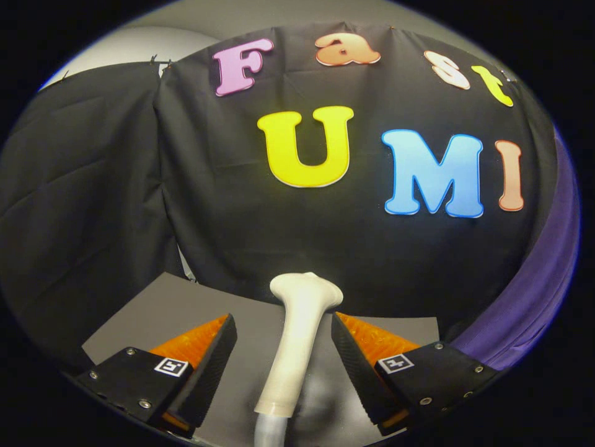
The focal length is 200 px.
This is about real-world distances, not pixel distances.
dist the point at (375, 178) to the point at (256, 168): 39.6 cm
proximity winner the point at (281, 184) vs the point at (281, 328): the point at (281, 328)
depth to the point at (253, 95): 56.8 cm
distance from camera to the point at (256, 168): 66.2 cm
estimated depth of the point at (208, 194): 71.4 cm
greater camera distance (the point at (375, 178), the point at (204, 199)): the point at (204, 199)
d(the point at (208, 194), the point at (281, 184)): 28.7 cm
